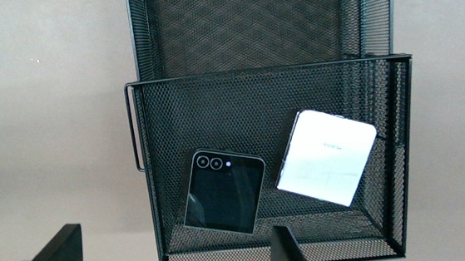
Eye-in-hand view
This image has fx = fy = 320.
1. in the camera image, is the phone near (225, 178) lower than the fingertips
No.
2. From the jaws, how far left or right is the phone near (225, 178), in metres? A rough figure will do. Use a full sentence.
The lateral offset of the phone near (225, 178) from the gripper fingertips is 0.04 m to the right.
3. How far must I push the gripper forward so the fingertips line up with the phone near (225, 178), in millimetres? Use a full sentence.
In the gripper's forward direction, the gap from the tips to the phone near (225, 178) measures 149 mm.
